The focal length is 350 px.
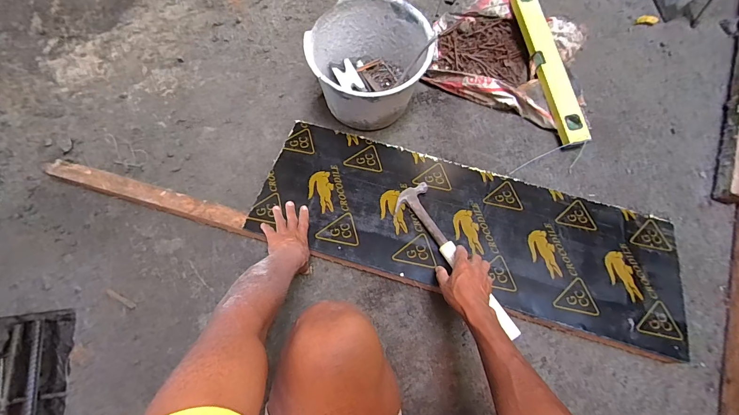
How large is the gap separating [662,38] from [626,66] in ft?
0.45

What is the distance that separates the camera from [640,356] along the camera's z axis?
72.9cm

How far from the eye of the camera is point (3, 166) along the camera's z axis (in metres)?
0.84

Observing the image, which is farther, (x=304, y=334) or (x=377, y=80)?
(x=377, y=80)

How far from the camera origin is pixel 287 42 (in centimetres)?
96.7

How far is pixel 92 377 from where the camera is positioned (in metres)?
0.69

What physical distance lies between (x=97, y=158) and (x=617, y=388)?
50.45 inches

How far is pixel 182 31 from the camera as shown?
97.4cm

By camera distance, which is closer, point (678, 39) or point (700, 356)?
point (700, 356)

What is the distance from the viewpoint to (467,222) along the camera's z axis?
78.5 centimetres

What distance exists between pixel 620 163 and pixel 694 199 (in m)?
0.19

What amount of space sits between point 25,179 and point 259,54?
646 mm

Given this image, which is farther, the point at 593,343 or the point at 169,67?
the point at 169,67

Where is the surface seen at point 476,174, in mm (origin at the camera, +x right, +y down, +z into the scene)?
(264, -81, 854)

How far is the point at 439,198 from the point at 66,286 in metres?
0.85

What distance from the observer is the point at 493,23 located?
97.5 centimetres

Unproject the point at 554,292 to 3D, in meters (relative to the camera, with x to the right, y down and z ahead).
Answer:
(0.386, 0.177, 0.720)

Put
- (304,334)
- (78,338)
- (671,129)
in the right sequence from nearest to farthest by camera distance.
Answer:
1. (304,334)
2. (78,338)
3. (671,129)

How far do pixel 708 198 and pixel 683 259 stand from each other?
7.76 inches

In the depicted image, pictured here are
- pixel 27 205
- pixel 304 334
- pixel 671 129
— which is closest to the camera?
pixel 304 334

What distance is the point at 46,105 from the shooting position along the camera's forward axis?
89.8 centimetres

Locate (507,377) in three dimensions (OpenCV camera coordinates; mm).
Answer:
(190, 234, 475)

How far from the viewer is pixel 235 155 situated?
86.4 cm
